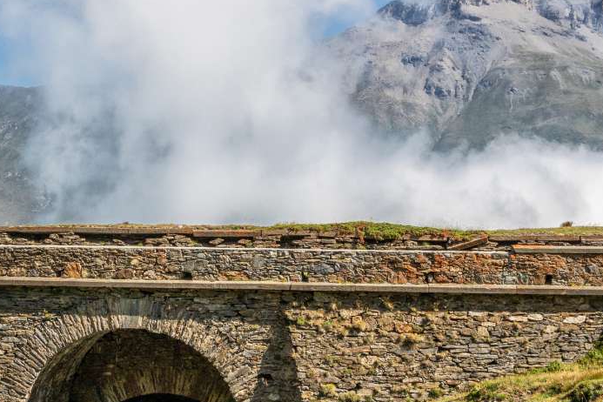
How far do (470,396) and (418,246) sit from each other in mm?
6196

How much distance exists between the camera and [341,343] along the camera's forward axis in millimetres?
21858

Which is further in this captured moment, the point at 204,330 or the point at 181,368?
the point at 181,368

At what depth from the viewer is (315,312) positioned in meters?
22.0

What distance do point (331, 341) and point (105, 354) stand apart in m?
9.03

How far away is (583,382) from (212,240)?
479 inches

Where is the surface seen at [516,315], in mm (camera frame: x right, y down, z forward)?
(5598, 3006, 21760)

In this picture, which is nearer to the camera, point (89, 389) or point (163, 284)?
point (163, 284)

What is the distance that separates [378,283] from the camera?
72.0 ft

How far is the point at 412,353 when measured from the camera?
71.5ft

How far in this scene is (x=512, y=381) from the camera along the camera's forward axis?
65.3 ft

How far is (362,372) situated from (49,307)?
894 cm

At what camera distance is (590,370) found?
19.7m

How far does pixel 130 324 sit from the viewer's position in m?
22.1

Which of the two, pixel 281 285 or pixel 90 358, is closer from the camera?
pixel 281 285

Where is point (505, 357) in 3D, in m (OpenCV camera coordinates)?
(5.29, 4.08, 21.64)

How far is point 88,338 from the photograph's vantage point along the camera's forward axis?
884 inches

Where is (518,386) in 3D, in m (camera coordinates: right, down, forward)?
(4.93, 4.27, 19.10)

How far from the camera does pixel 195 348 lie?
22.1 metres

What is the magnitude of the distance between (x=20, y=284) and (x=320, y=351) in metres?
8.67

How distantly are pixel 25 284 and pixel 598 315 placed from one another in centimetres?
1554
